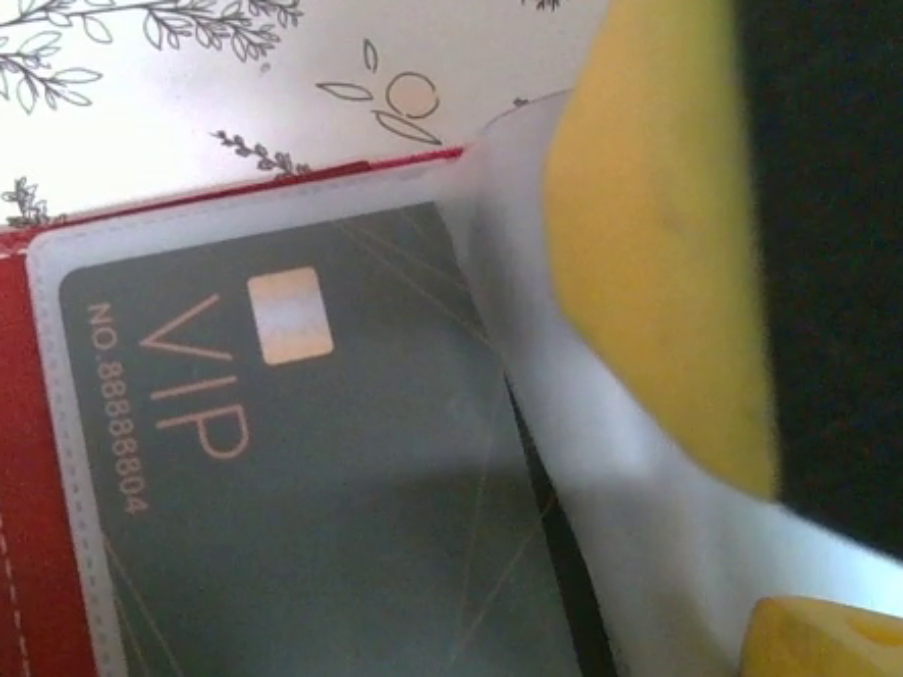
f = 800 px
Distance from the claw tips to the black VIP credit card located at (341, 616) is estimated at 0.006 m.
